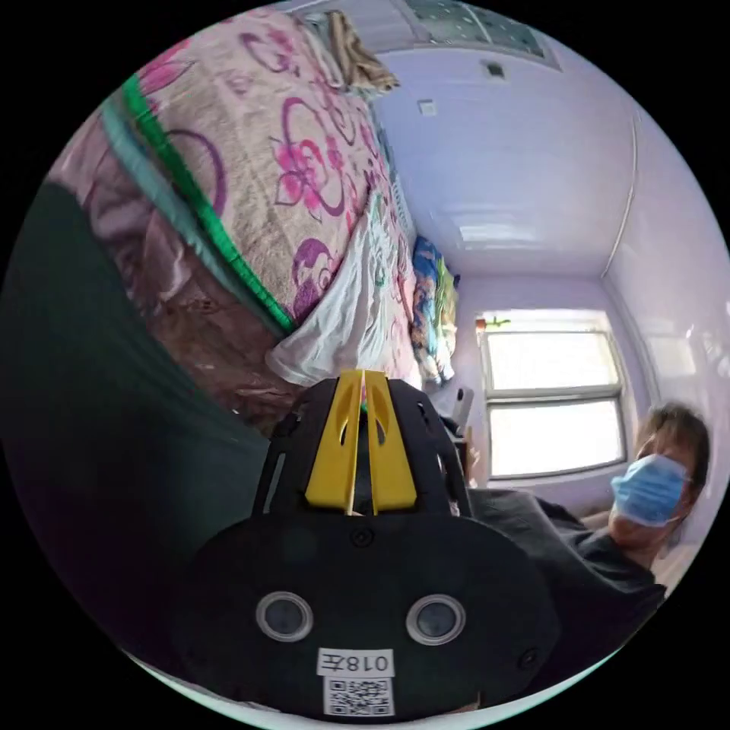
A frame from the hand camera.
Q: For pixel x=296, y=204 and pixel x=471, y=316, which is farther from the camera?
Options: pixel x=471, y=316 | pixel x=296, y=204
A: pixel x=471, y=316
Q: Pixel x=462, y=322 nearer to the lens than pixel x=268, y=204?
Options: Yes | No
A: No
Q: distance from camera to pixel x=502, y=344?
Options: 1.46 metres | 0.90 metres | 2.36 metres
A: 2.36 metres
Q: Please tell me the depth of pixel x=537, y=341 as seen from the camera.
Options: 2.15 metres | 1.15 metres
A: 2.15 metres
